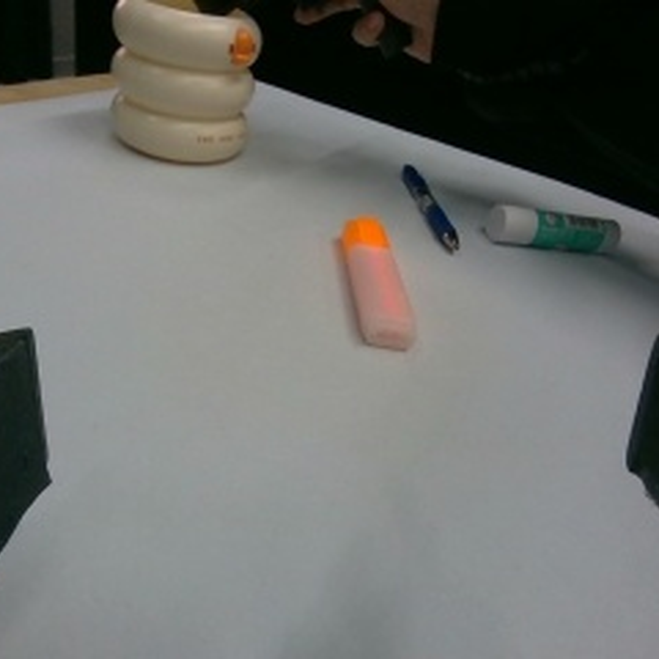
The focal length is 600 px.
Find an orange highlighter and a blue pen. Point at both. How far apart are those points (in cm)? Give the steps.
Orange highlighter: at (374, 278), depth ≈ 30.9 cm
Blue pen: at (415, 185), depth ≈ 46.9 cm
Difference across the image ≈ 10.5 cm
Depth difference = 46.9 - 30.9 = 16.0 cm
Total distance = sqrt(difference across the image^2 + depth difference^2) = sqrt(10.5^2 + 16.0^2) = 19.1 cm
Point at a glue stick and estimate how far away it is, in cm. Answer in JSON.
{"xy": [545, 229], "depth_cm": 41.6}
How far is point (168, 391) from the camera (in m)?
0.23
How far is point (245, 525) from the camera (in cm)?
18.9
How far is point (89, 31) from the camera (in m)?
1.46
